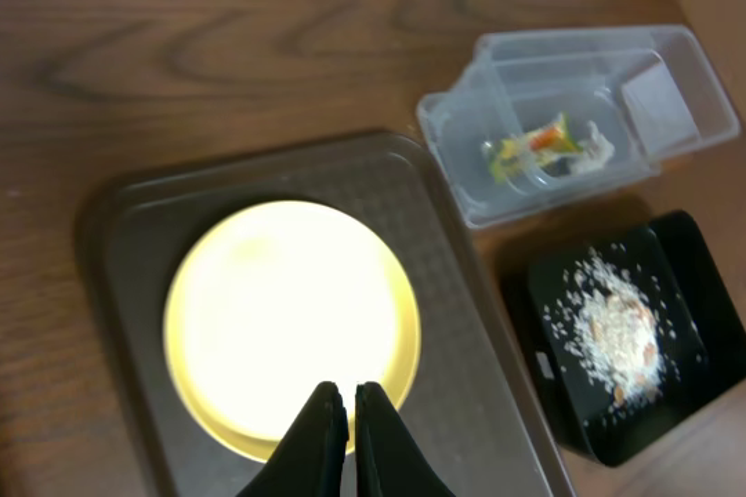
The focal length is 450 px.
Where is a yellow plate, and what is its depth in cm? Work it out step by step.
Location: (292, 316)
Opposite edges: (168, 361), (410, 285)
Size in the image = √((410 − 168)² + (361 − 285)²) = 254 px
Real size ≈ 18.9 cm
Depth = focal length × real size ÷ size in the image = 450 × 18.9 ÷ 254 = 33.5 cm
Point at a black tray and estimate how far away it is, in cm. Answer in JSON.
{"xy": [661, 250], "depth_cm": 51.9}
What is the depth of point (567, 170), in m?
0.47
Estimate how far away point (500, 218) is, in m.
0.44
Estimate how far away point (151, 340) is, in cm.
30.0
